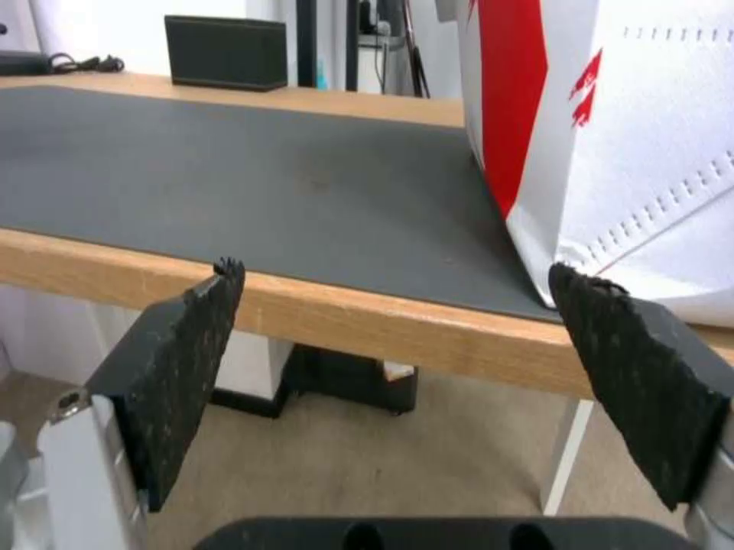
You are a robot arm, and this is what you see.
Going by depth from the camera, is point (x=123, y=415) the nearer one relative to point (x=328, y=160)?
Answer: Yes
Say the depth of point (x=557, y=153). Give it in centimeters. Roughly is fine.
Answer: 19 centimeters
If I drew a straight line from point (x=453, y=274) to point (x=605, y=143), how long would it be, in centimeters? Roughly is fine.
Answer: 10 centimeters
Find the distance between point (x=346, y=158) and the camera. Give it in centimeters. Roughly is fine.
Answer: 42 centimeters
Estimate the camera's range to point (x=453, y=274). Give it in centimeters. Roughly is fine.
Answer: 24 centimeters
